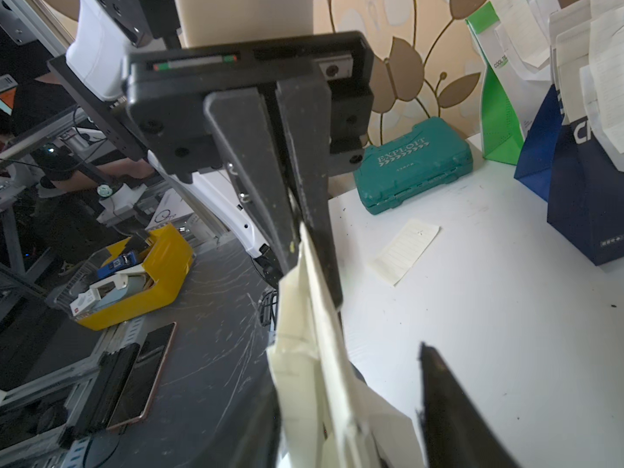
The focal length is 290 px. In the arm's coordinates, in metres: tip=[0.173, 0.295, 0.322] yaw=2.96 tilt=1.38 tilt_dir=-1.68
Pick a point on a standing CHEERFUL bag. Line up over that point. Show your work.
Standing CHEERFUL bag: at (622, 199)
Going straight down, the gripper lands: below the picture
Error right in the picture ≈ 0.261 m
Error up in the picture ≈ 0.236 m
Picture right, in the arm's axes = (cos(yaw), sin(yaw)) = (cos(2.96), sin(2.96)) = (-0.984, 0.181)
Picture up, in the arm's axes = (-sin(yaw), cos(yaw)) = (-0.181, -0.984)
Move = error right × picture right + error up × picture up = 0.261 × (-0.984, 0.181) + 0.236 × (-0.181, -0.984) = (-0.300, -0.185) m
New position = tip + move = (0.173, 0.295) + (-0.300, -0.185) = (-0.127, 0.110) m
Distance to move = √((-0.300)² + (-0.185)²) = 0.352 m
Lined up already (within 0.02 m)? 0.352 ≥ 0.02, so no
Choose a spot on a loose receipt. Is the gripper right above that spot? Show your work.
Loose receipt: at (406, 252)
Going straight down, the gripper lands: below the picture
Error right in the picture ≈ -0.011 m
Error up in the picture ≈ 0.317 m
Picture right, in the arm's axes = (cos(yaw), sin(yaw)) = (cos(2.96), sin(2.96)) = (-0.984, 0.181)
Picture up, in the arm's axes = (-sin(yaw), cos(yaw)) = (-0.181, -0.984)
Move = error right × picture right + error up × picture up = -0.011 × (-0.984, 0.181) + 0.317 × (-0.181, -0.984) = (-0.047, -0.314) m
New position = tip + move = (0.173, 0.295) + (-0.047, -0.314) = (0.126, -0.019) m
Distance to move = √((-0.047)² + (-0.314)²) = 0.317 m
Lined up (within 0.02 m)? 0.317 ≥ 0.02, so no
